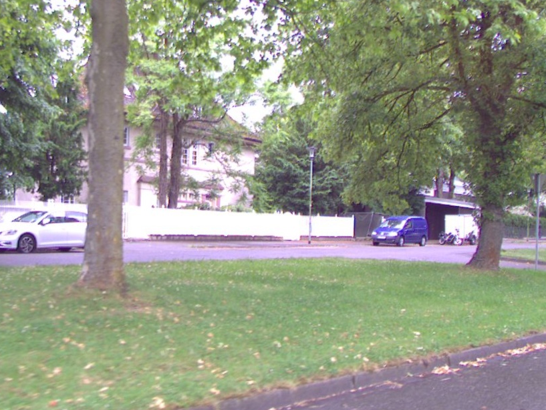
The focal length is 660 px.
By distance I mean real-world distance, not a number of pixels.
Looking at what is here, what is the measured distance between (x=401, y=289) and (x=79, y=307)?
24.0 ft

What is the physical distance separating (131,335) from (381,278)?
8.71 m

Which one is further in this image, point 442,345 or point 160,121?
point 160,121

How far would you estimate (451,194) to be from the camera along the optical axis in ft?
221

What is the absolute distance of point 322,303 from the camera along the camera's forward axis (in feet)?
35.7

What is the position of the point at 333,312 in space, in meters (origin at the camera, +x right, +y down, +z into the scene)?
(0.86, 1.54, 10.13)

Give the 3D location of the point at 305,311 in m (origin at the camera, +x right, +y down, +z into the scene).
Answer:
(0.46, 1.51, 9.99)

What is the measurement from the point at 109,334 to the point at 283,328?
235 centimetres

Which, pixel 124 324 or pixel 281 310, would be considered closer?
pixel 124 324

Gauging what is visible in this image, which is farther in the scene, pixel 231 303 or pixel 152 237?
pixel 152 237

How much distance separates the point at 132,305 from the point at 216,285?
2.82 meters

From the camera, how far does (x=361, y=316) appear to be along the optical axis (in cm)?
1020

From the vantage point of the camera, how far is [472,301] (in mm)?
12967

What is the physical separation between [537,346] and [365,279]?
4.97 m

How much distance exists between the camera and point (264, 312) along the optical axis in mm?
9474

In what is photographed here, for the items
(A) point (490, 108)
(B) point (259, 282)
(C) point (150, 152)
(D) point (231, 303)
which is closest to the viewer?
(D) point (231, 303)

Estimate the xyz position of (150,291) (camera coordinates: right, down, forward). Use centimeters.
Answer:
(-178, 121, 949)

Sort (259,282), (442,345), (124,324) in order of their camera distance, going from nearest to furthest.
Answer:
(124,324)
(442,345)
(259,282)

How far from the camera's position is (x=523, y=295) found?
14.5 m

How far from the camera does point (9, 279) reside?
9899mm

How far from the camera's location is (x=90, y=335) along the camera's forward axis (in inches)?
280

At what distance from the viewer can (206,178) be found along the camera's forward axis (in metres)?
36.6

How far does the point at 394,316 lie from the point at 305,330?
7.66 ft
